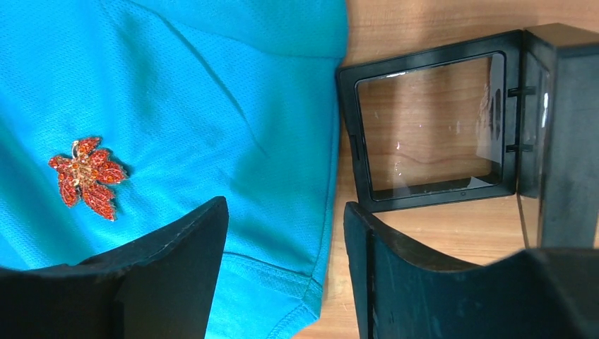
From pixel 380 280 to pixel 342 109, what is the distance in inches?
3.11

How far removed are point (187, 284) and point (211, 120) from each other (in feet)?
0.25

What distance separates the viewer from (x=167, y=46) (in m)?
0.14

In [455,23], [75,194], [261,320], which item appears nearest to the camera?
[455,23]

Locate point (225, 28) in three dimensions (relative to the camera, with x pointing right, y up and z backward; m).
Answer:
(-0.030, 0.060, -0.129)

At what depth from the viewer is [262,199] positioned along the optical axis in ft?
0.53

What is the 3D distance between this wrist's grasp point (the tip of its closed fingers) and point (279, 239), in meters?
0.03

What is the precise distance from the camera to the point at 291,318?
0.19 meters

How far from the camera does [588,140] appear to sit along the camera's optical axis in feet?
0.23

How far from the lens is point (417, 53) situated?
124 mm

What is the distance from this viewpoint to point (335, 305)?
0.19m

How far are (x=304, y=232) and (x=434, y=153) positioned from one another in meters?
0.08

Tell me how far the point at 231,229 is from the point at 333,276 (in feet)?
0.21

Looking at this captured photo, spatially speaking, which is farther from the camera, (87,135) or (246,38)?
(87,135)

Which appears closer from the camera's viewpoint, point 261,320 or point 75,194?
point 75,194

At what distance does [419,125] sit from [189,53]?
0.11m

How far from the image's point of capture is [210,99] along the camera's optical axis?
14.2 centimetres

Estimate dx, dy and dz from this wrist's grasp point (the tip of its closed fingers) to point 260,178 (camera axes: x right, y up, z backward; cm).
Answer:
(-1.3, 1.3, -0.6)

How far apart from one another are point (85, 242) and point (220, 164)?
10.5 centimetres

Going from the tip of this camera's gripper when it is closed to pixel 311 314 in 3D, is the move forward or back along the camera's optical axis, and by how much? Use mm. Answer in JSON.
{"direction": "forward", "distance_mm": 38}

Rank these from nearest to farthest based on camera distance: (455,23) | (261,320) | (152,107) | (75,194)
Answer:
(455,23), (152,107), (75,194), (261,320)

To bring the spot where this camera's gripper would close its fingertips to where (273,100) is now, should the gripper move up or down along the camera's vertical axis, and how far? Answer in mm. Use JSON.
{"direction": "up", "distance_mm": 49}

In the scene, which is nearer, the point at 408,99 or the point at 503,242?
the point at 408,99

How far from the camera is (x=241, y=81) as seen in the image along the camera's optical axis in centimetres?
13.6

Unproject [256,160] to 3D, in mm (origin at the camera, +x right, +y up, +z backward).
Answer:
(-20, 4, -151)

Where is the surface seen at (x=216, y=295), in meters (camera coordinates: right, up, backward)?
(-0.051, -0.081, -0.192)

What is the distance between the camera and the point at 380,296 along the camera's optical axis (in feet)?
0.28
